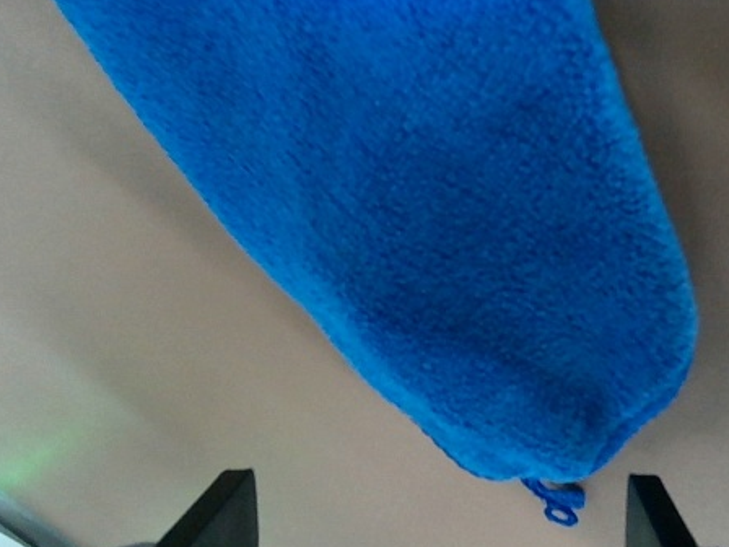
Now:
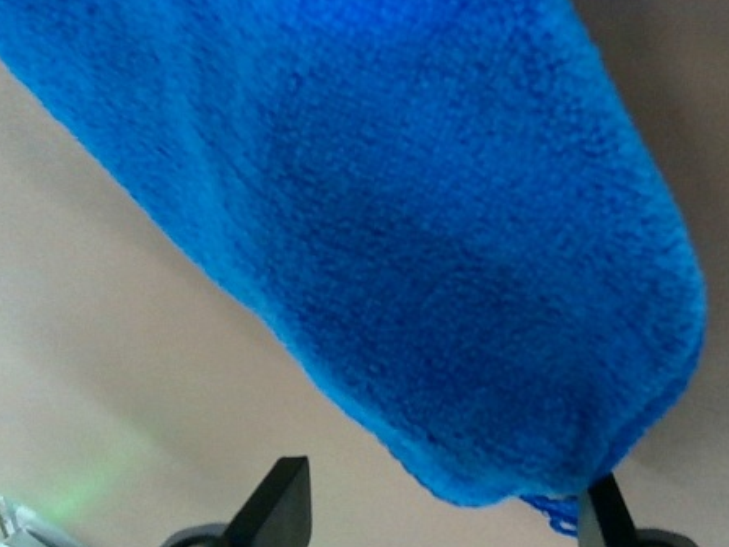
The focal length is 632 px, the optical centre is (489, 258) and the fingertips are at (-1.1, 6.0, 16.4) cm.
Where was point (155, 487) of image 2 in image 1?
[124, 456]
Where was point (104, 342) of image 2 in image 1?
[106, 312]
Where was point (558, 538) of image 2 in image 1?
[549, 523]
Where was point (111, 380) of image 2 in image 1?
[103, 349]
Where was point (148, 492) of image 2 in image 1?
[115, 461]
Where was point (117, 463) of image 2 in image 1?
[87, 430]
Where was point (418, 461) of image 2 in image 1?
[450, 439]
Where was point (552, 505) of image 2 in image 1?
[548, 492]
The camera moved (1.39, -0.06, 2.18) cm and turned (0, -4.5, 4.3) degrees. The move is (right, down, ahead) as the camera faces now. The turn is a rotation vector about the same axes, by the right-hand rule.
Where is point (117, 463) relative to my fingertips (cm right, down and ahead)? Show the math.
Match in image 1: (87, 430)
Lens distortion: small
Corrected for the turn = (87, 430) rotated by (0, 4.5, -4.3) degrees = (167, 449)
Shift in x = 167 - 117 = 50 px
Pixels from centre = 167 - 489 = -322 px
Depth = (focal length * move right - pixels from centre * move ahead) / shift = (632 * 1.39 - (-322) * 2.18) / 50 = (878.48 - (-701.96)) / 50 = 1580.44 / 50 = 31.6 cm
Right of the camera ≈ -18.8 cm
Down from the camera ≈ 10.4 cm
Offset = (right, down, depth) - fingertips = (-18.8, 10.4, 31.6) - (-1.1, 6.0, 16.4) = (-17.7, 4.4, 15.2) cm
Between the fingers? no
